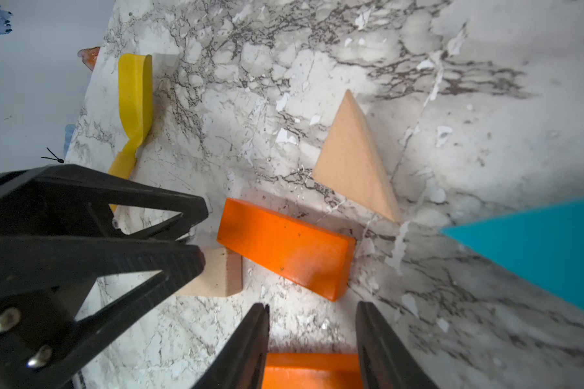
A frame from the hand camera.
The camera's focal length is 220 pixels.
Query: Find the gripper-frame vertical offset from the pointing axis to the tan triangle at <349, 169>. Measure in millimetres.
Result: 56 up
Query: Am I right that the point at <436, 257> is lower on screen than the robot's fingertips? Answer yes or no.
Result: no
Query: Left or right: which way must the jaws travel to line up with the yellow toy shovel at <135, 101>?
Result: left
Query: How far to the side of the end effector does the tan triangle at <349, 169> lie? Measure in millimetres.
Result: 17 to the right
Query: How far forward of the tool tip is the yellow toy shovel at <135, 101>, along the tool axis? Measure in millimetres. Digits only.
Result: 162
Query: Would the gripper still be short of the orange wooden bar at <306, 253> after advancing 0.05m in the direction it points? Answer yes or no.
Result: no
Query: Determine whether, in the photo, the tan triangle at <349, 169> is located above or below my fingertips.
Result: above
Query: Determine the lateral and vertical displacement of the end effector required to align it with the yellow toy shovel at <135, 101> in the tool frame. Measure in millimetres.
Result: 167 to the left, then 68 up
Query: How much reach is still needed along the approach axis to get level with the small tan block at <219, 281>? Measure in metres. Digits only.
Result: 0.033
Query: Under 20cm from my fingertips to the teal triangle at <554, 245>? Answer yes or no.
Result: yes
